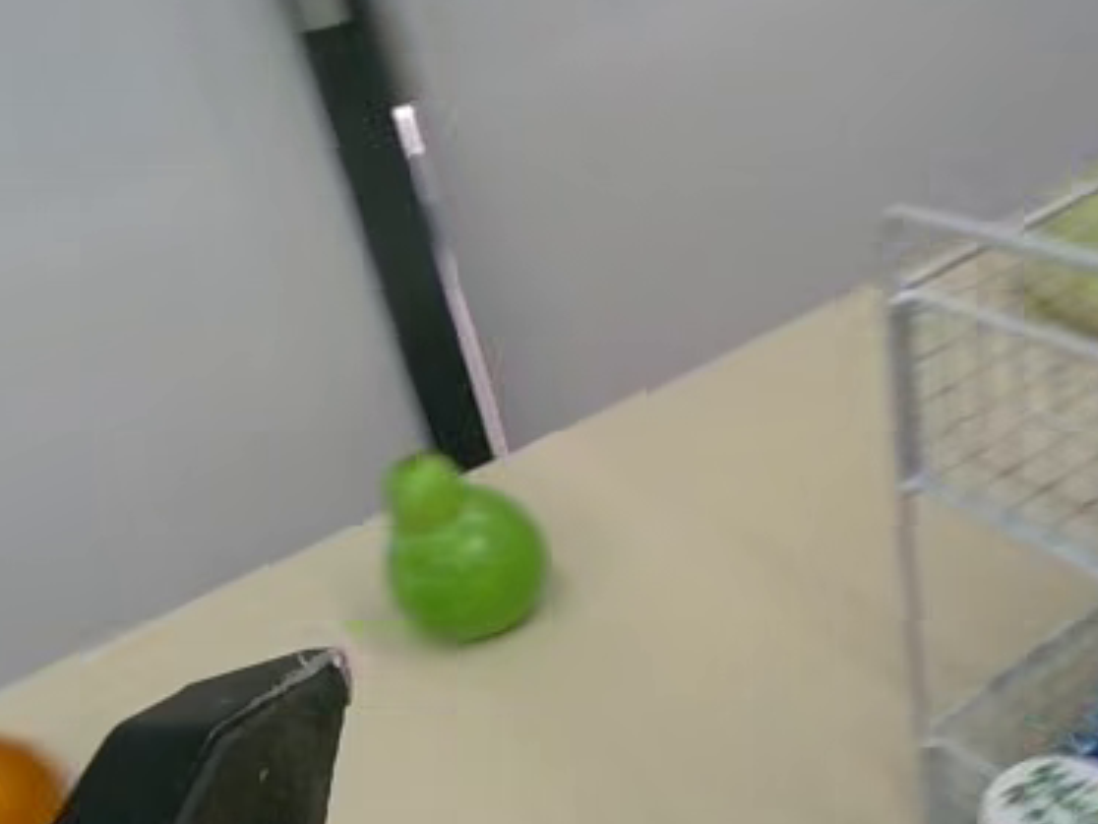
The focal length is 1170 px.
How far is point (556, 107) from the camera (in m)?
0.81
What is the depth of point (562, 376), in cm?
88.6
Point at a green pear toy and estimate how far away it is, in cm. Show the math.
Pixel: (464, 565)
Edges: (467, 482), (467, 639)
Size in the image = 639 − 482 = 157 px
True size ≈ 7.0 cm
Distance = focal length × true size ÷ size in the image = 1170 × 7.0 ÷ 157 = 52.2 cm
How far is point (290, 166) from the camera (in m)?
0.72
